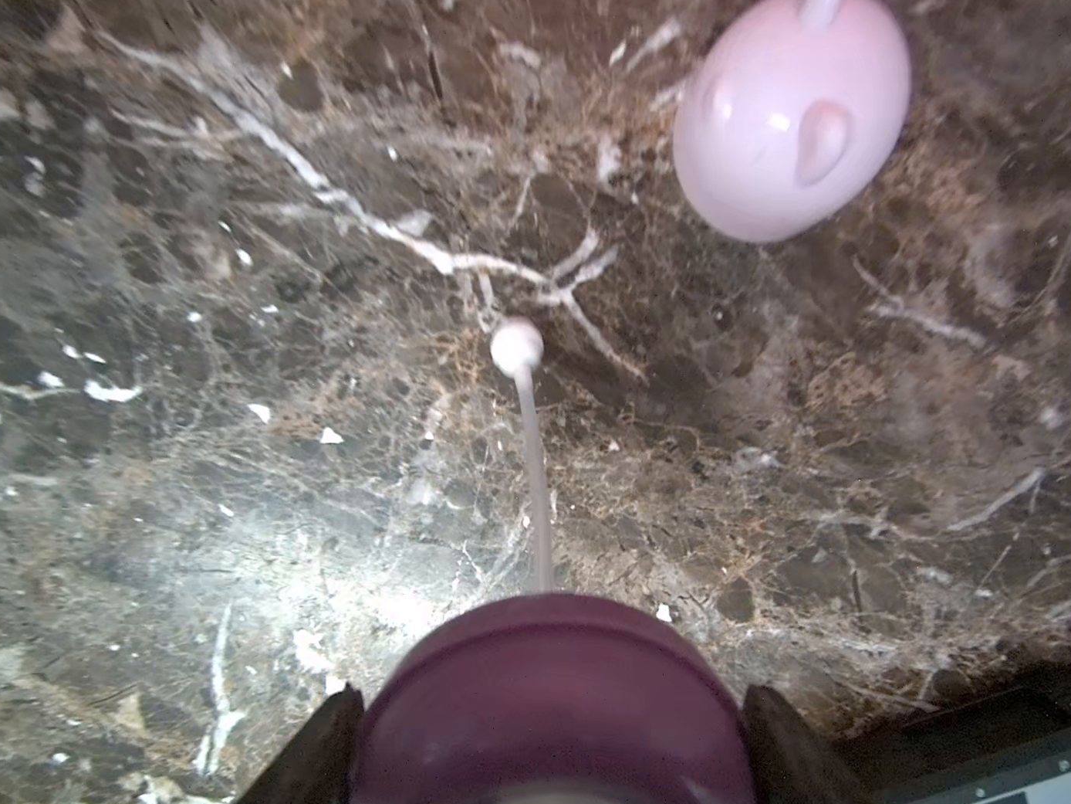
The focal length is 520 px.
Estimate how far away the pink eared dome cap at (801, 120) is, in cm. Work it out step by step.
True span: about 6.2 cm
Opposite edges: (722, 35), (863, 187)
Apparent span = sqrt((863 - 722)^2 + (187 - 35)^2) = 207 px
Depth = focal length * true span / apparent span = 520 * 6.2 / 207 = 15.6 cm
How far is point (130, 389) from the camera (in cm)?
20.1
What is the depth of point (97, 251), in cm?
19.5
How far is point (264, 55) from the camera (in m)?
0.188
